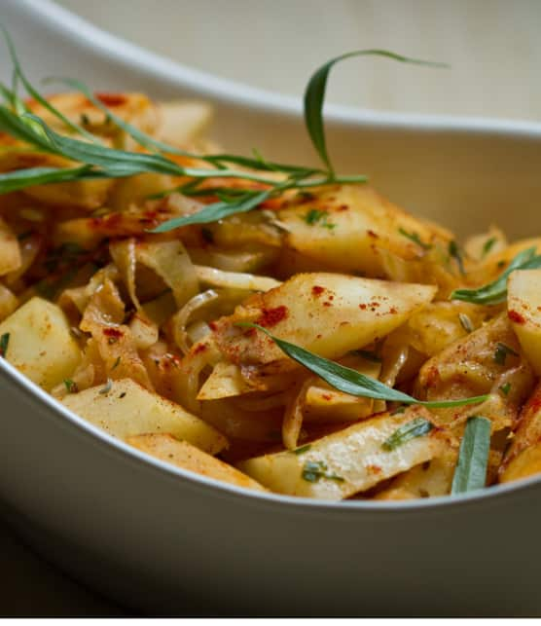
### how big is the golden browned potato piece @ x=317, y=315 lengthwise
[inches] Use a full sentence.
In real life, the golden browned potato piece @ x=317, y=315 is about 2.0in long.

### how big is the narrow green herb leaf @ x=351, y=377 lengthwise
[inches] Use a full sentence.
In real life, the narrow green herb leaf @ x=351, y=377 is about 2.0in long.

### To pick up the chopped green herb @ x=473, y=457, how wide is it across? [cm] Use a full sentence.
The width across the chopped green herb @ x=473, y=457 works out to 0.6cm.

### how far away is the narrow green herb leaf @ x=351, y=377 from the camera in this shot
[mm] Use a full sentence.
Seen from the camera, the narrow green herb leaf @ x=351, y=377 lies at a depth of 296mm.

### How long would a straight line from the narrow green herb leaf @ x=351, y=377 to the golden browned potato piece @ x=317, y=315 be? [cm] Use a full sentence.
A straight line from the narrow green herb leaf @ x=351, y=377 to the golden browned potato piece @ x=317, y=315 would be 1.8cm long.

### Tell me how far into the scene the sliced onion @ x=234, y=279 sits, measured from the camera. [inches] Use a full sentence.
The sliced onion @ x=234, y=279 lies at roughly 13.0in from the camera.

